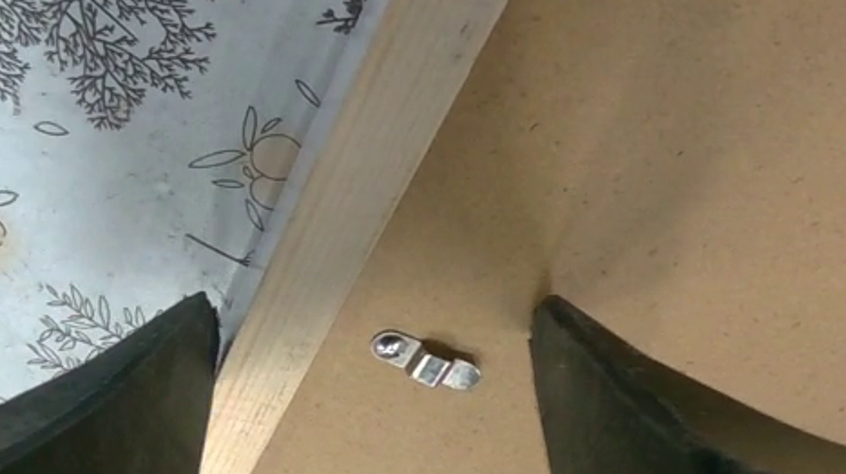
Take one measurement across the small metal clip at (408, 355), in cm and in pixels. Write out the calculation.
Actual span: about 2.4 cm
Edges: (372, 340), (475, 385)
Span in the image = sqrt((475 - 372)^2 + (385 - 340)^2) = 112 px
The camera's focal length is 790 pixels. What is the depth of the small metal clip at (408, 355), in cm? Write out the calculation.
Depth = focal length * actual span / span in the image = 790 * 2.4 / 112 = 16.9 cm
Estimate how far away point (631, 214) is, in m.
0.141
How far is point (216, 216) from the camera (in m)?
0.151
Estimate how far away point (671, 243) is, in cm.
14.4
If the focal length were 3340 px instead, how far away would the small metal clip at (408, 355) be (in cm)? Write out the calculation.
Depth = focal length * actual span / span in the image = 3340 * 2.4 / 112 = 71.6 cm
